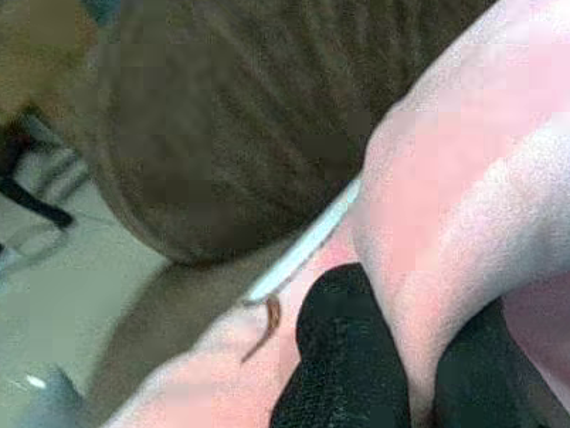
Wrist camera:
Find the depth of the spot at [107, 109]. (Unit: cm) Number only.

59.0

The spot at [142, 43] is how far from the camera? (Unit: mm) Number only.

572

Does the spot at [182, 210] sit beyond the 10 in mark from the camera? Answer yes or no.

yes

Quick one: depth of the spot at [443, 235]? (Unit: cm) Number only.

6.4

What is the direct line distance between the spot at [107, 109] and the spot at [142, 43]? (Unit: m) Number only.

0.073

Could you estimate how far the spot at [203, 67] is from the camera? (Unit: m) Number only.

0.570

